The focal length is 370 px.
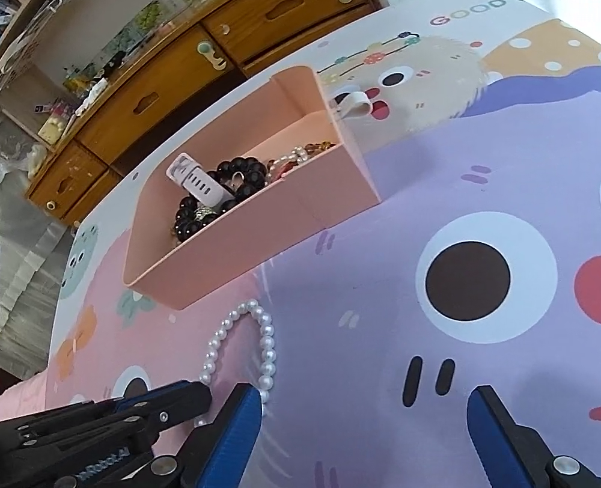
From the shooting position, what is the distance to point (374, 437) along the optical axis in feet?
0.47

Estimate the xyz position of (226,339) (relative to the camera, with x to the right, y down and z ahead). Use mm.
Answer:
(-47, 58, 221)

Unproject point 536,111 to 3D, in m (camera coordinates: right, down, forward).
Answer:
(0.139, -0.089, 0.184)

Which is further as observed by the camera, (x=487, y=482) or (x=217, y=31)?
(x=217, y=31)

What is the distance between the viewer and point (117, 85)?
0.81 meters

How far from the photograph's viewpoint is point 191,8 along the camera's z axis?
867 millimetres

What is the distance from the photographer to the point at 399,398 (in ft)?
0.48

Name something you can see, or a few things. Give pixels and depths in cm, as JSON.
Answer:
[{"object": "cartoon table cover", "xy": [472, 12], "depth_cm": 28.1}]

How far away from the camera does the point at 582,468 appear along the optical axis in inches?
2.07

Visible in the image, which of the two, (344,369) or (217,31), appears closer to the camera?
(344,369)

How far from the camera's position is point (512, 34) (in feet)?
0.77

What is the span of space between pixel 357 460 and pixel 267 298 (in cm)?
10.9

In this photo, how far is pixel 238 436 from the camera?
91mm

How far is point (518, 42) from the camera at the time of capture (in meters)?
0.23

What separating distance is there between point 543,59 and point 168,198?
0.33 meters

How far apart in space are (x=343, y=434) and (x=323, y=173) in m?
0.13

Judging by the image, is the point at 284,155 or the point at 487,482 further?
the point at 284,155

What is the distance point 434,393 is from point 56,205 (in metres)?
1.33
